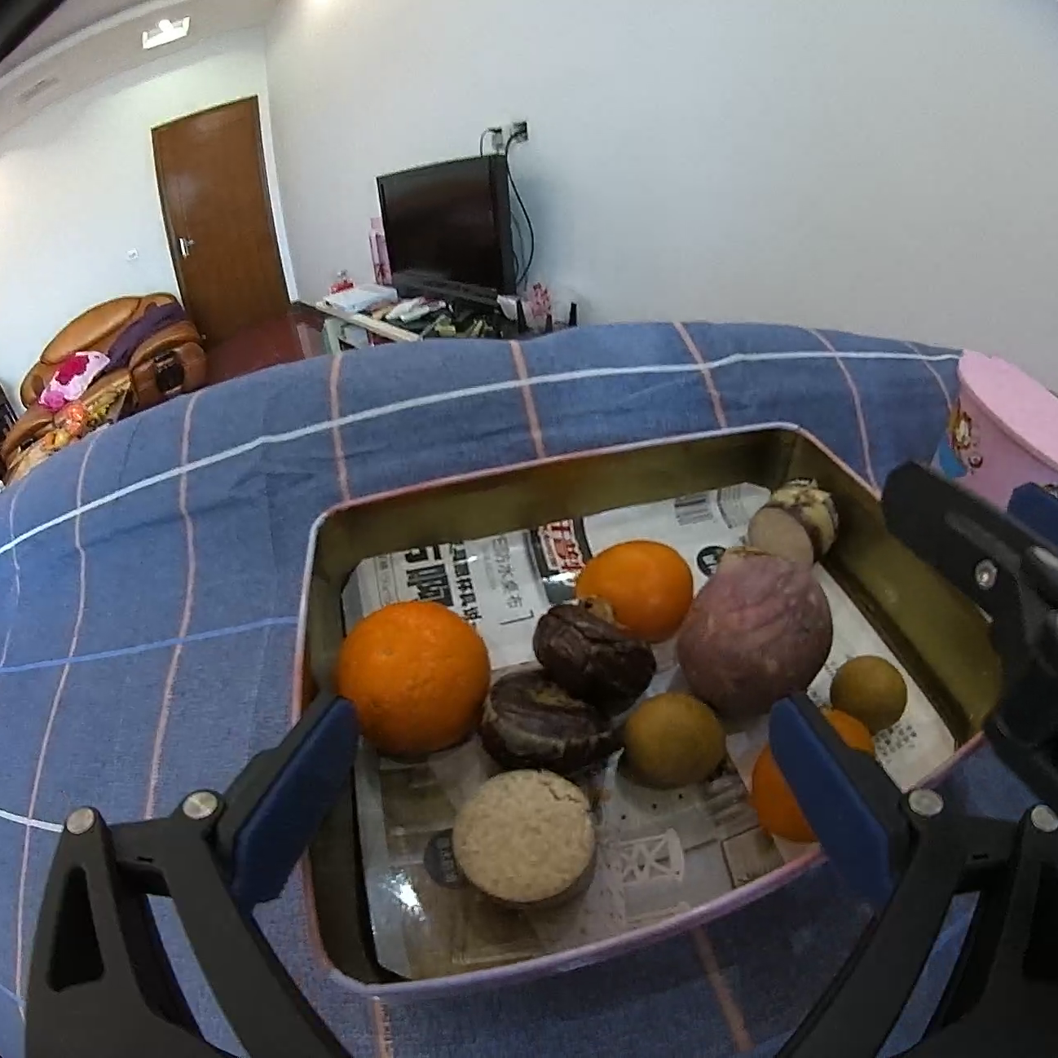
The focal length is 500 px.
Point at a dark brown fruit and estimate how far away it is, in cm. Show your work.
Position in the image: (591, 659)
Edge pixels: (545, 614), (638, 696)
Span in the image = √((638 - 545)² + (696 - 614)²) = 124 px
Physical span ≈ 3.6 cm
Depth = focal length · physical span / span in the image = 500 · 3.6 / 124 = 14.5 cm
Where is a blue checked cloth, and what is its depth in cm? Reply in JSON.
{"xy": [134, 581], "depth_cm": 18.7}
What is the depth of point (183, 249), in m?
2.382
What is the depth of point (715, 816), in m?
0.127
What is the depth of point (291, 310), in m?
3.357
